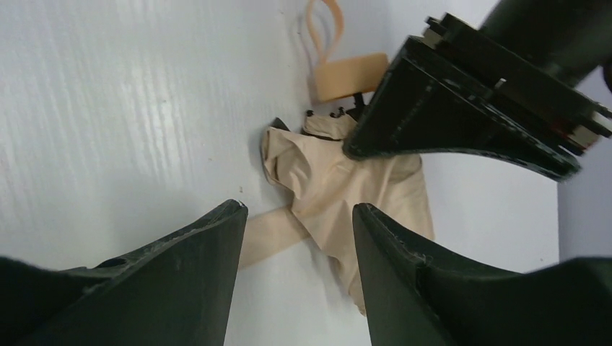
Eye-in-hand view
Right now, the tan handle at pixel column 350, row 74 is 11cm from the gripper tips.
